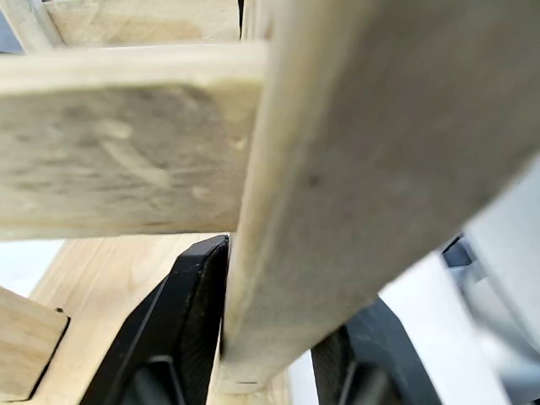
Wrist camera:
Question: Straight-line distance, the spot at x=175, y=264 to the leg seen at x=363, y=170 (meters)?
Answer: about 0.055 m

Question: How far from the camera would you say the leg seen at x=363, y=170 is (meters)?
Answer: about 0.029 m

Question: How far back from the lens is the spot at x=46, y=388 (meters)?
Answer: about 0.148 m

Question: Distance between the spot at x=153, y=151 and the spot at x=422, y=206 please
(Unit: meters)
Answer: about 0.038 m

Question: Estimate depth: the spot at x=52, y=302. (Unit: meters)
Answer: about 0.184 m

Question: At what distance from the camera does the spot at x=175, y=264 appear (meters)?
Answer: about 0.067 m

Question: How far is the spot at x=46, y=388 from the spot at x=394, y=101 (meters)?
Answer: about 0.220 m

